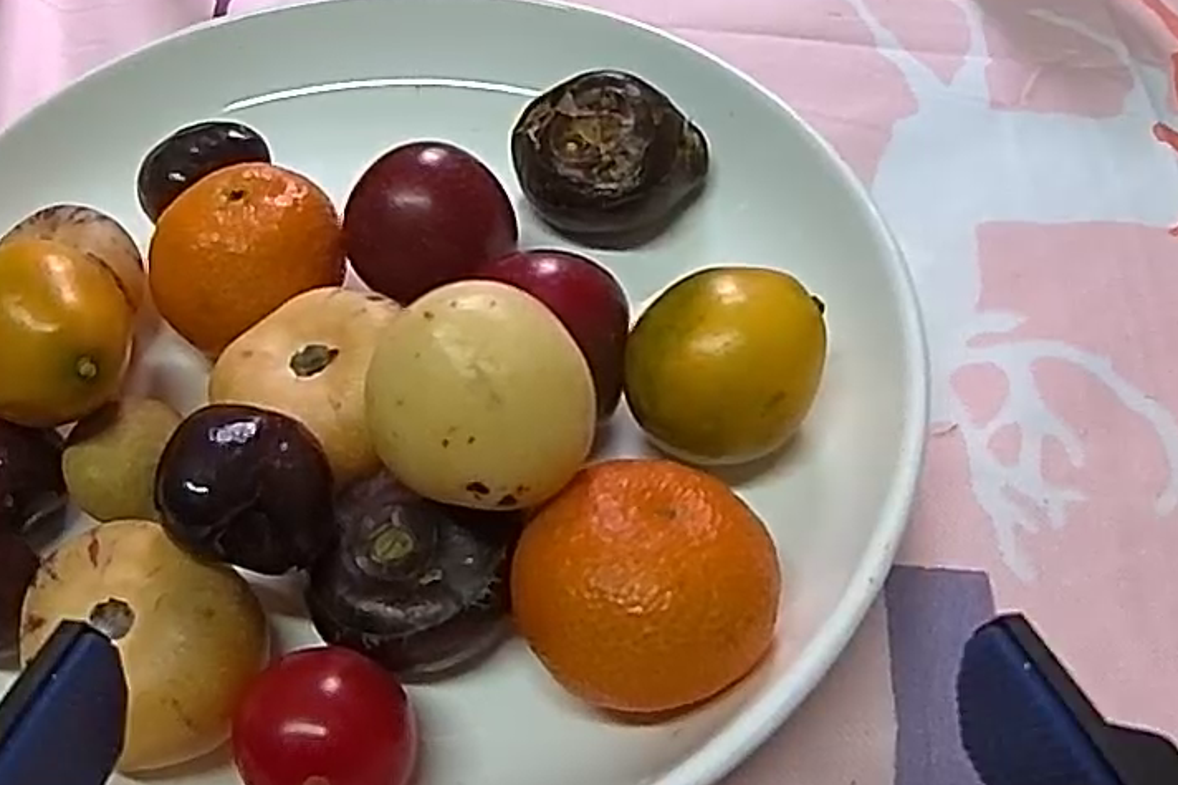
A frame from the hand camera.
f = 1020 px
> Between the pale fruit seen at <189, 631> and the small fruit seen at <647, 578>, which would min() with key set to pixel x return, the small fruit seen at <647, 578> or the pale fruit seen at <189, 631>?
the pale fruit
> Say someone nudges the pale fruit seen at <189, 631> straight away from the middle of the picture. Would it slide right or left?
left
